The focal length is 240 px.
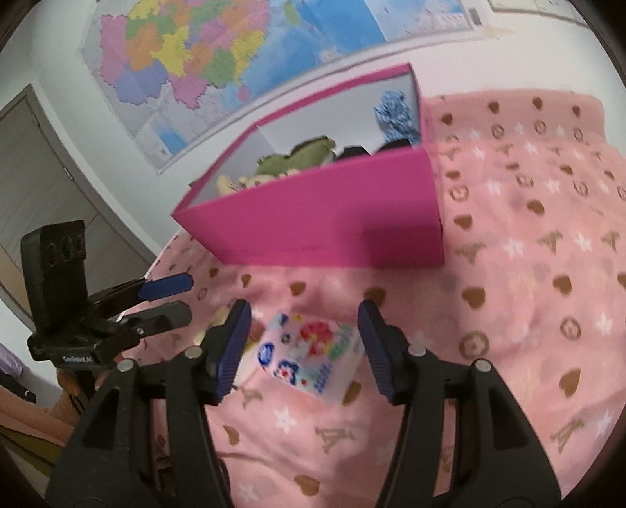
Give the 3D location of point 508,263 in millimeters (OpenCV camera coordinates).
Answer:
(153, 14, 132)

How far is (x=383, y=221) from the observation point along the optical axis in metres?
0.154

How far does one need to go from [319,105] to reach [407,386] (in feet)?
1.218

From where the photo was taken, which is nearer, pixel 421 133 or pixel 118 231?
pixel 421 133

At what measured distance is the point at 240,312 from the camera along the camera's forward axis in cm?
10.3

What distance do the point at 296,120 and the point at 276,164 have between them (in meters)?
0.108

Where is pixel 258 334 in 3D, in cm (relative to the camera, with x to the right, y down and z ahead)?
(-4.2, 8.3, 21.3)

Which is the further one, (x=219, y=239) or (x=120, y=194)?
(x=120, y=194)

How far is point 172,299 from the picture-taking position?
1.103 ft

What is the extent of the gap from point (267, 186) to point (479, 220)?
0.182 meters

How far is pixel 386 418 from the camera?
0.113m

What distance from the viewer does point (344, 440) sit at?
0.113m

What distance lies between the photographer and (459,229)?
0.583 ft

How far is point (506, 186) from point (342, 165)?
0.602 feet

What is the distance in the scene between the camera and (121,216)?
45.15 inches

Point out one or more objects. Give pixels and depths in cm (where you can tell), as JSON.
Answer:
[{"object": "box", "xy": [324, 223], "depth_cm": 17.8}, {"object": "grey door", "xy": [35, 188]}, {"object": "blanket", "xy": [528, 274]}]

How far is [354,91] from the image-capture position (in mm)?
288

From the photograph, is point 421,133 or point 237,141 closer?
point 421,133
